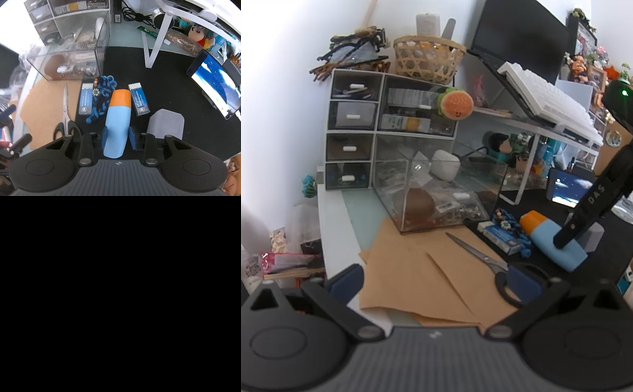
- Tell me how far into the scene point (98, 110) sits, measured from the camera. In millimeters, please.
- 196 mm.
- Compute the depth of the black mat @ (165, 67) in camera coordinates. In millimeters, please.
- 240 mm.
- From the camera, how far is point (205, 128), in millimeters?
- 190 mm.
- Give the depth of point (47, 35) relative to the camera. In millimeters, please.
- 240 mm.
- depth of point (61, 76)
In millimeters, please.
- 215 mm.
- Estimate the true distance between point (102, 66) and the black mat @ (165, 67). In millimeters, please.
- 146 mm.
- i need the depth for point (88, 14)
In millimeters, please.
- 203 mm.
